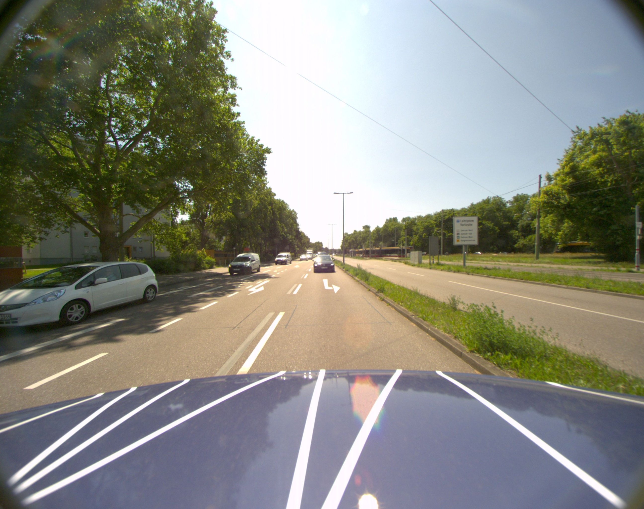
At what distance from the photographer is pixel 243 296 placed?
30.5 ft

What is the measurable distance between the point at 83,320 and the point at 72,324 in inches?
11.1

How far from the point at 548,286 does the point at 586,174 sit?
941 inches

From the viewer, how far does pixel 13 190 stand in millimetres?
12823

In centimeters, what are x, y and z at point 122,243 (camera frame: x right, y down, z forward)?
(-1487, -99, 1672)

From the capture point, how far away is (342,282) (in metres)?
12.9

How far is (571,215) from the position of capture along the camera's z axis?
79.2 feet

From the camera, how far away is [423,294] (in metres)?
8.98

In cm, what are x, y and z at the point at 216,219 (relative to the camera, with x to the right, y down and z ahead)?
(-1733, -611, 3680)

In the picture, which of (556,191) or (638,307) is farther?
(556,191)

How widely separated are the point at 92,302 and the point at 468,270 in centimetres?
2078

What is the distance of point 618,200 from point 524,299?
25.5 m

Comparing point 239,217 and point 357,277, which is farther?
point 239,217

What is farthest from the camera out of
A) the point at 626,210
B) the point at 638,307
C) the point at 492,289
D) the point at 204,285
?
the point at 626,210

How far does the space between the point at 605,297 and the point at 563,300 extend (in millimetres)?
2182

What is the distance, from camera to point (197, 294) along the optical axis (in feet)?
34.1

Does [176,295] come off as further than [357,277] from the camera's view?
No

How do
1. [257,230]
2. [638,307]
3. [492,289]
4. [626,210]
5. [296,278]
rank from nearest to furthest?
[638,307]
[492,289]
[296,278]
[626,210]
[257,230]

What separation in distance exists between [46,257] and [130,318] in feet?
167

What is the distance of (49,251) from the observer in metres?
37.7

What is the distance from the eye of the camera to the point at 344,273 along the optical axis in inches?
706

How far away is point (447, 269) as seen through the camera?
64.1ft

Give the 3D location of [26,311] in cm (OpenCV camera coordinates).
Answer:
(-654, 121, 499)
